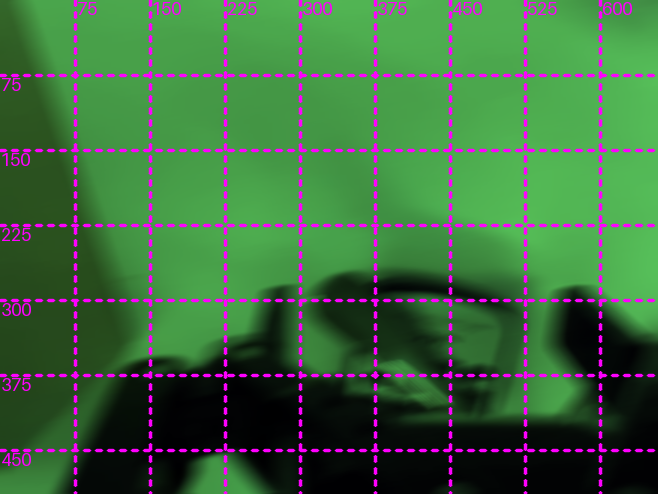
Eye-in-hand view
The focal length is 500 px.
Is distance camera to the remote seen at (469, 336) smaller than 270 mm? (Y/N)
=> Y
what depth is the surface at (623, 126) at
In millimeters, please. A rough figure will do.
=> 161 mm
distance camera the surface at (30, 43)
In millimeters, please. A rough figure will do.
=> 166 mm
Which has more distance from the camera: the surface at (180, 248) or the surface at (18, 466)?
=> The surface at (18, 466)
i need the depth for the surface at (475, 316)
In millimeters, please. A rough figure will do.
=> 165 mm
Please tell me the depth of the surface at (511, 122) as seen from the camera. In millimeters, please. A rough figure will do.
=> 164 mm
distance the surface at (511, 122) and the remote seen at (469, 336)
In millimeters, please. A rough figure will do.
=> 71 mm
